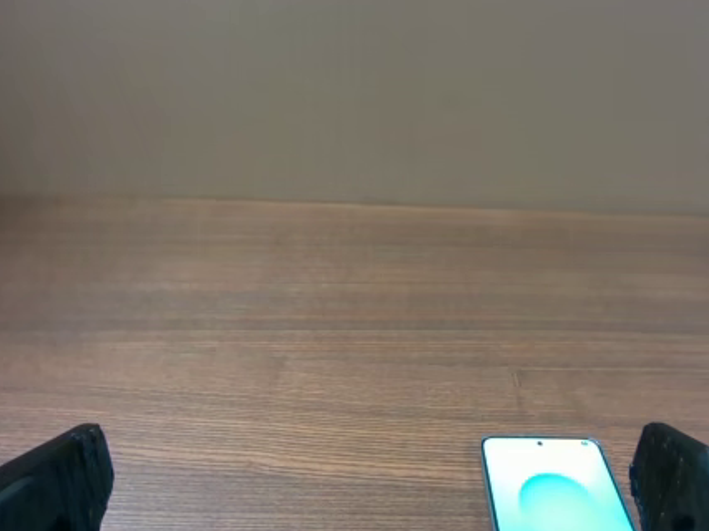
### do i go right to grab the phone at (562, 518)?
yes

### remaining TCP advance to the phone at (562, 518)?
approx. 12.0 centimeters

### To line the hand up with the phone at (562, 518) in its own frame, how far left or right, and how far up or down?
9.7 centimeters right / 16.9 centimeters down

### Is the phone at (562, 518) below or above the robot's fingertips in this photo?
below

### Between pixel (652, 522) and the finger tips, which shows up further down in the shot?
pixel (652, 522)

